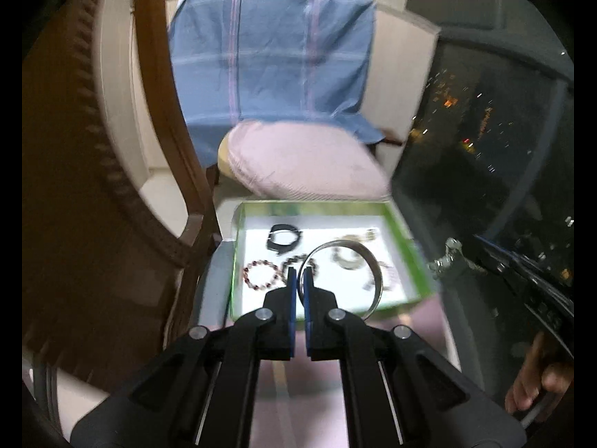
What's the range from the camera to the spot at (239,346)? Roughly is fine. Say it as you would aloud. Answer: six centimetres
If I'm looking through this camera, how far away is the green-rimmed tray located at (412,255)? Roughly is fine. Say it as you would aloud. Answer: thirty-one centimetres
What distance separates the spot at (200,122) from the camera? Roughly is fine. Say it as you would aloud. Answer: seventy-one centimetres
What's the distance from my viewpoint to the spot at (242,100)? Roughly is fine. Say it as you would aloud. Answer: seventy-eight centimetres
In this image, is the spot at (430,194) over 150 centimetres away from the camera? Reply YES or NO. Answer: NO
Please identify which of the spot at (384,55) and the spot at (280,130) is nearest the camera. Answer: the spot at (280,130)
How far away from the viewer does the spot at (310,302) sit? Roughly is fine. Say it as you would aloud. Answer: nine centimetres
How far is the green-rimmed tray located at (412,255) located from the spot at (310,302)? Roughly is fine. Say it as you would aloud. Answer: twenty-nine centimetres
